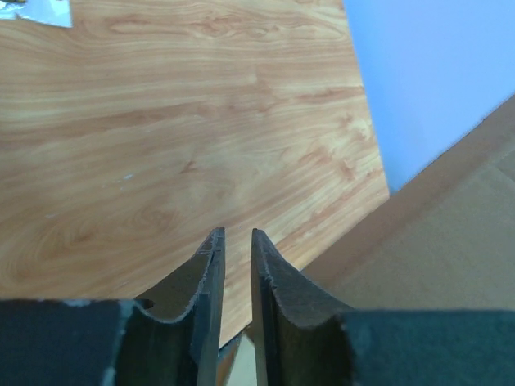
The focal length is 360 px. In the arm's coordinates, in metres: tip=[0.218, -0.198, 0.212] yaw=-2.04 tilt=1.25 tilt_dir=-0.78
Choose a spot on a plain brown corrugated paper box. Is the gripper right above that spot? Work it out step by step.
Plain brown corrugated paper box: at (469, 243)
Where the gripper would land: (70, 253)
Error right in the image ~ 0.048 m
Error up in the image ~ -0.005 m (measured parallel to the ground, though from here the point appears above the landing spot)
Image right, in the arm's axes = (cos(yaw), sin(yaw)) = (cos(-2.04), sin(-2.04)) = (-0.452, -0.892)
Image up, in the arm's axes = (-sin(yaw), cos(yaw)) = (0.892, -0.452)
Move = error right * image right + error up * image up = 0.048 * (-0.452, -0.892) + (-0.005) * (0.892, -0.452) = (-0.026, -0.041) m
New position = tip + move = (0.218, -0.198) + (-0.026, -0.041) = (0.192, -0.239) m
Distance to move = sqrt((-0.026)**2 + (-0.041)**2) = 0.049 m
Lined up (within 0.02 m)? 0.049 >= 0.02, so no
